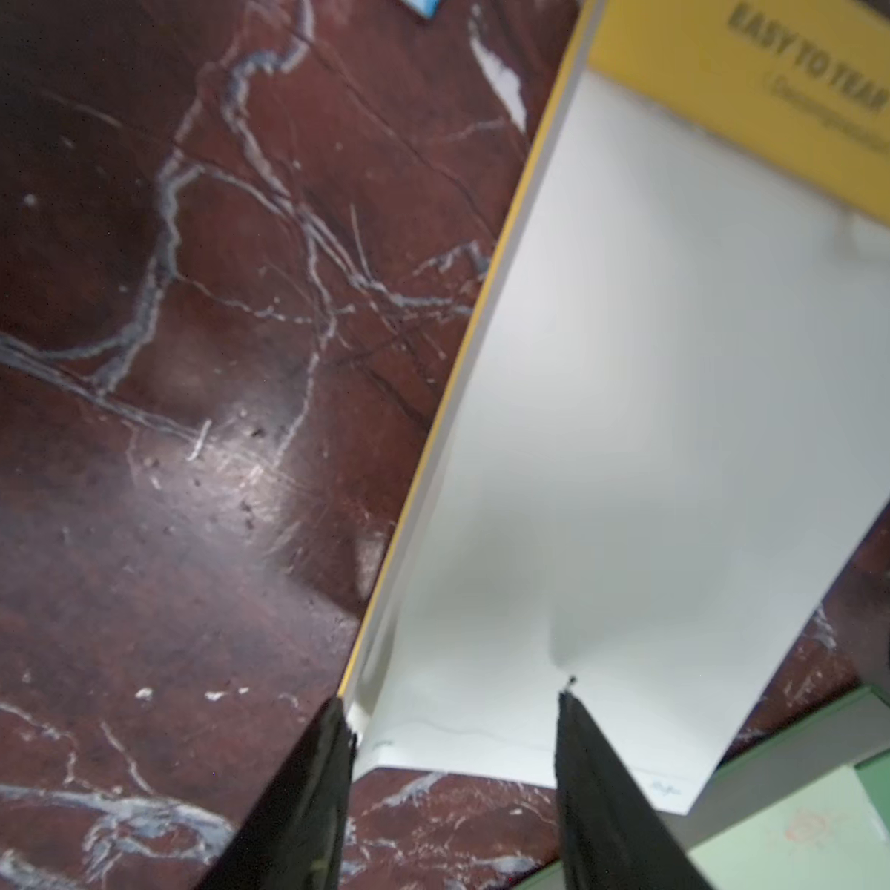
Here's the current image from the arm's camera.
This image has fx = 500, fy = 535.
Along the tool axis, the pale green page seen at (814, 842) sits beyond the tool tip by 0.014 metres.
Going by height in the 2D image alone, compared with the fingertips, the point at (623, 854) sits lower.
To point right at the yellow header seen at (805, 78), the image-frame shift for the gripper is up.
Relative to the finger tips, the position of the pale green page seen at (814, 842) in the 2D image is lower.
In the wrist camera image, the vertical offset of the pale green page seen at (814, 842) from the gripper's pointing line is 0.065 metres down.
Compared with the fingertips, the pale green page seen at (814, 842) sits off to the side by 0.099 metres to the right.
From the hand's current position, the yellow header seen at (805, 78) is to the right.
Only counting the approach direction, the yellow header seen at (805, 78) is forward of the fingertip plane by 0.022 metres.
